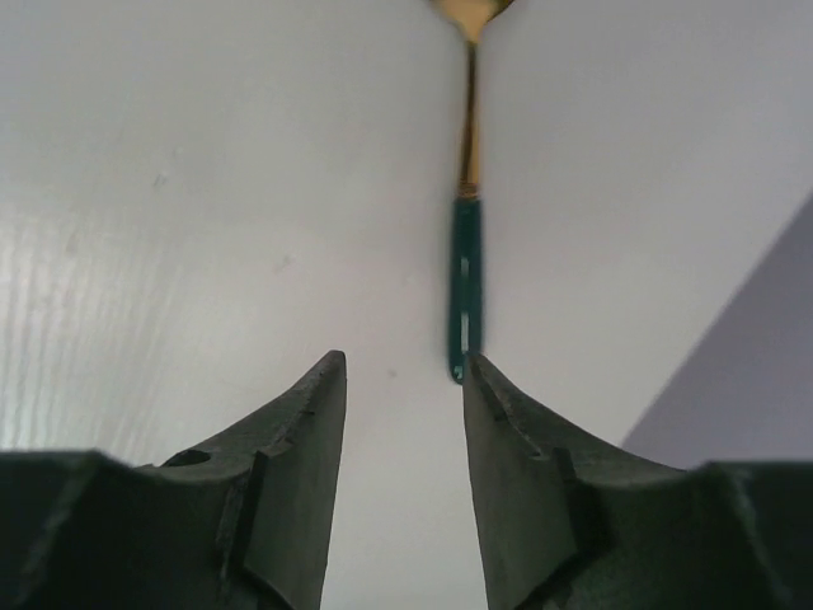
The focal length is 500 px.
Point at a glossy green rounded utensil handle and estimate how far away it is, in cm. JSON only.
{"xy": [466, 223], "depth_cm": 19.1}
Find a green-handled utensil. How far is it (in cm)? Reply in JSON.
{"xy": [466, 276], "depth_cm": 20.2}
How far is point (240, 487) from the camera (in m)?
0.054
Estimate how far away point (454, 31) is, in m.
0.157
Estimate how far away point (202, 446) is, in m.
0.081
